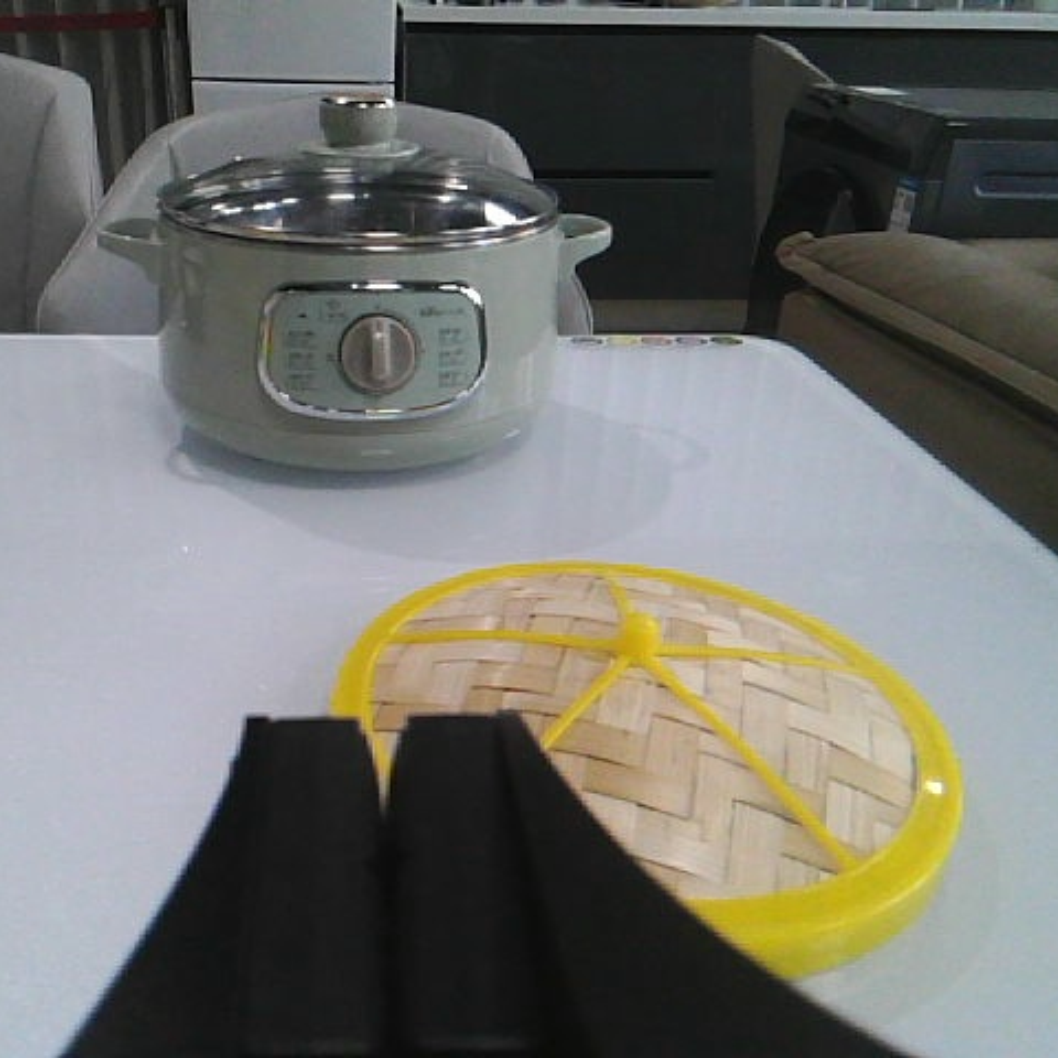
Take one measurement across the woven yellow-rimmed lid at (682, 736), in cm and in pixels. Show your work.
True size ≈ 21.7 cm
Edge pixels: (411, 597), (940, 869)
Size in pixels = sqrt((940 - 411)^2 + (869 - 597)^2) = 595 px
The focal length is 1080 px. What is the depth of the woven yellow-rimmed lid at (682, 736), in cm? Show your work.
Depth = focal length * true size / size in pixels = 1080 * 21.7 / 595 = 39.4 cm
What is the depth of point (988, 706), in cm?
44.1
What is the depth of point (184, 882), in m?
0.088
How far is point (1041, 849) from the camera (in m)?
0.367
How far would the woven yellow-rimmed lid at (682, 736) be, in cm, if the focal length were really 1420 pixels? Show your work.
Depth = focal length * true size / size in pixels = 1420 * 21.7 / 595 = 51.8 cm
